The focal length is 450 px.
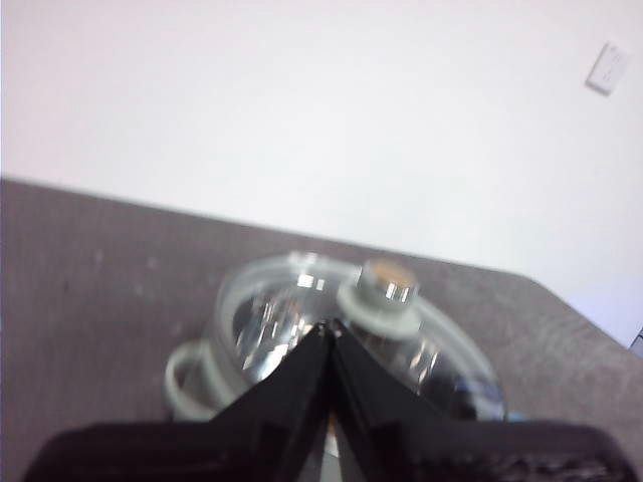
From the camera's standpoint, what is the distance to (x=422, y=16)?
0.806 metres

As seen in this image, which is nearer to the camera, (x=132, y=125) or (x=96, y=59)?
(x=96, y=59)

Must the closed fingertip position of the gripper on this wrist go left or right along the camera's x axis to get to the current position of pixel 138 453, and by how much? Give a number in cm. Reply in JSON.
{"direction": "left", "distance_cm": 2.2}

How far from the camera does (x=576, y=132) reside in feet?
3.404

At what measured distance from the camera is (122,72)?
0.694 m

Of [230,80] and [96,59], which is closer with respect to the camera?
[96,59]

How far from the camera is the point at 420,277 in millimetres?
937

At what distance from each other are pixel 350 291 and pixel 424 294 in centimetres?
52.1

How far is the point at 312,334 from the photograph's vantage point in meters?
0.117

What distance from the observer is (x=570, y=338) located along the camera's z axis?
0.910 meters

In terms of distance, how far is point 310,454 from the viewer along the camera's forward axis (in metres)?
0.098

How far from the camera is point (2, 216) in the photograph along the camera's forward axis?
606 mm

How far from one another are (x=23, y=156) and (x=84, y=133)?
0.095 meters

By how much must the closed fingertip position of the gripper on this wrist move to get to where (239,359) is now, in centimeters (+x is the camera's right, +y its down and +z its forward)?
(-5.8, 5.0, 16.2)

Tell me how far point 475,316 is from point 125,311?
0.605 m

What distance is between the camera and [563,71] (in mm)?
949

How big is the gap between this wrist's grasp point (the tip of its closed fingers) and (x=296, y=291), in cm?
28.1

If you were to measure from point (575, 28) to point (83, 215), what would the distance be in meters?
0.962

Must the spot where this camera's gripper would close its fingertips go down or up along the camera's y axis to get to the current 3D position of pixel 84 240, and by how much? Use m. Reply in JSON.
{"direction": "up", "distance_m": 0.028}

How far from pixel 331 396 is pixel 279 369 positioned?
2.4 cm

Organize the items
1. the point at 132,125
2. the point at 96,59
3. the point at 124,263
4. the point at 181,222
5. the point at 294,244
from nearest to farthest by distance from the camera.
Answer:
1. the point at 124,263
2. the point at 96,59
3. the point at 132,125
4. the point at 181,222
5. the point at 294,244

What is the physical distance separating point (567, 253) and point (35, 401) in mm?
1228

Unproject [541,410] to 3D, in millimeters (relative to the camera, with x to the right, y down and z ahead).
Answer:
(296, 236, 640)

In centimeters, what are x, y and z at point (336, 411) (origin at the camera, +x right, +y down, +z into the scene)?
(0.2, 4.1, 10.9)

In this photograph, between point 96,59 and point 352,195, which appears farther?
point 352,195

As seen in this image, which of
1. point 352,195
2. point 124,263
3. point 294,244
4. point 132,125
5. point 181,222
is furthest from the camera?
point 352,195

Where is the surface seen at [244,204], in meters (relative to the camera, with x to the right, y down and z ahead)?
(-0.160, -0.071, 0.865)
